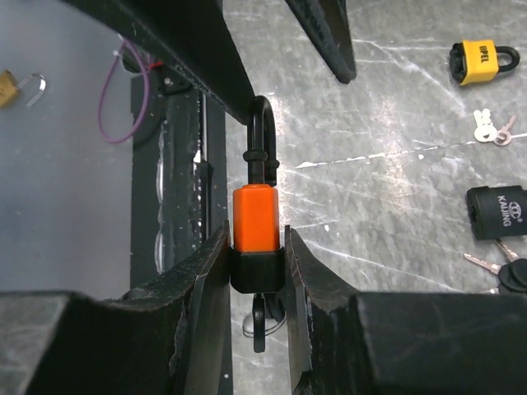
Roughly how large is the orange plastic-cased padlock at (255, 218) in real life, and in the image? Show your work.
Actual size ~ 2.6 cm
Edges: (255, 183), (256, 251)
Apparent size = sqrt((256 - 255)**2 + (251 - 183)**2) = 68 px
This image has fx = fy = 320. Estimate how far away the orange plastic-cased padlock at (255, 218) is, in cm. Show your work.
Distance = focal length * actual size / apparent size = 320 * 2.6 / 68 = 12.2 cm
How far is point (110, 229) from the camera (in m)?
0.497
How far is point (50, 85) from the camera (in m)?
0.603
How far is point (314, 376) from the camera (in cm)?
6.1
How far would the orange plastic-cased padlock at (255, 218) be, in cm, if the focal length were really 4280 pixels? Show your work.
Distance = focal length * actual size / apparent size = 4280 * 2.6 / 68 = 163.6 cm
